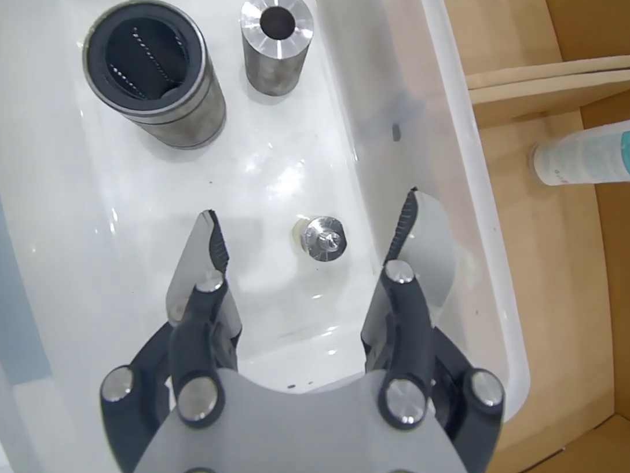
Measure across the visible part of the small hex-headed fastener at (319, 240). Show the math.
Actual span ≈ 2.4 cm
Edge pixels: (317, 216), (322, 261)
Span in pixels = √((322 - 317)² + (261 - 216)²) = 45 px
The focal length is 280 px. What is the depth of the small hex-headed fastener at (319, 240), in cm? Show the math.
Distance = focal length · actual span / span in pixels = 280 · 2.4 / 45 = 14.9 cm
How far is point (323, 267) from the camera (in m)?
0.20
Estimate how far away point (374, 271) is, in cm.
20.6
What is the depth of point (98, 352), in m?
0.18
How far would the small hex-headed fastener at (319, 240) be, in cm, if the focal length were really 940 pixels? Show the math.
Distance = focal length · actual span / span in pixels = 940 · 2.4 / 45 = 50.1 cm
